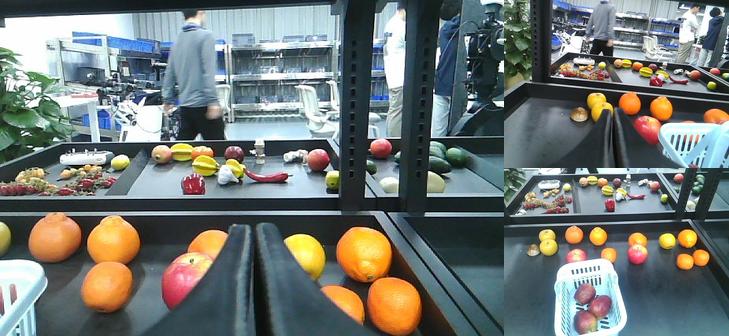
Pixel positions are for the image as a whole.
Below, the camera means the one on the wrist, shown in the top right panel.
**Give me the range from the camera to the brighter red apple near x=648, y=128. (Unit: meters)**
about 0.521 meters

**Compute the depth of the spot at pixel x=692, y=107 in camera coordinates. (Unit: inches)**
about 31.8 inches

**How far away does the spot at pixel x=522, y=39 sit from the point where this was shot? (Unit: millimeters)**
about 1807 millimeters

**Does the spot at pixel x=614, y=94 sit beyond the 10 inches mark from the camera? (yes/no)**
yes

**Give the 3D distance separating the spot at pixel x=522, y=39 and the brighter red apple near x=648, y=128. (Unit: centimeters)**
about 173.2 centimeters

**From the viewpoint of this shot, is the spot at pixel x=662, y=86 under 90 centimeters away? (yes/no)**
no

